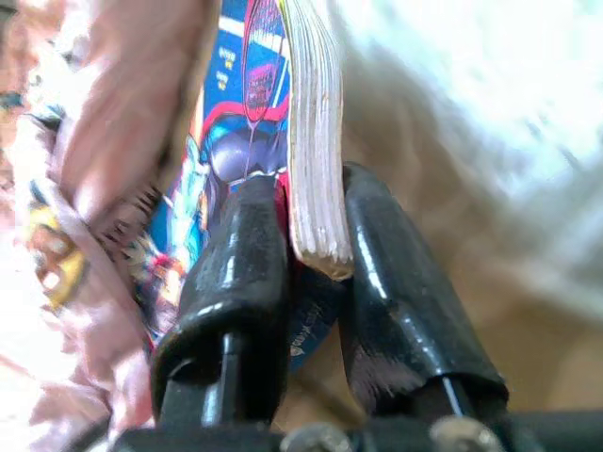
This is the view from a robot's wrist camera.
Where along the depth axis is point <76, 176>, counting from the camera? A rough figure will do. 10 in
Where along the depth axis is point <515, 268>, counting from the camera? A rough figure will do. 4 in
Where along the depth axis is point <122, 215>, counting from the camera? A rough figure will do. 11 in
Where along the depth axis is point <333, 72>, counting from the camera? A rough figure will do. 4 in
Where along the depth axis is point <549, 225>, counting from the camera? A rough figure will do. 4 in
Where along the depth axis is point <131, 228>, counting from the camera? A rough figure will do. 11 in
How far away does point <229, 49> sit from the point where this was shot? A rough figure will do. 6 in
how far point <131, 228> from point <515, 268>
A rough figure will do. 10 in
